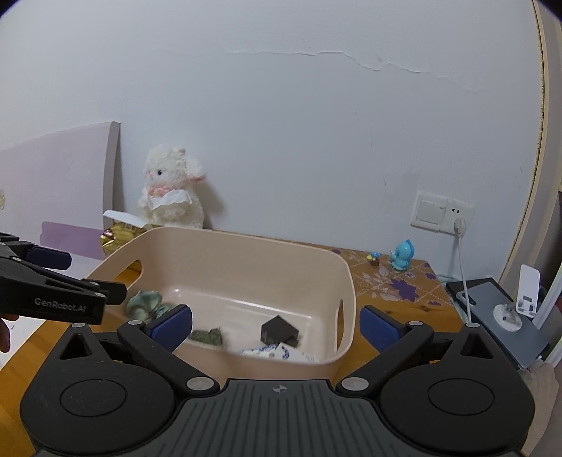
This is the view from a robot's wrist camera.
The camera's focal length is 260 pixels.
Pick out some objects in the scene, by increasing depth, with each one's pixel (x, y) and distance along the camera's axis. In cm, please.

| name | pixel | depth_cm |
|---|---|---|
| white and blue packet | [282, 351] | 29.1 |
| green cloth | [146, 306] | 32.9 |
| beige plastic storage bin | [234, 283] | 40.3 |
| white plush sheep | [169, 198] | 50.4 |
| blue toy figurine | [402, 255] | 55.0 |
| white power plug | [459, 225] | 55.4 |
| white wall socket | [438, 213] | 57.0 |
| small yellow toy | [373, 258] | 57.2 |

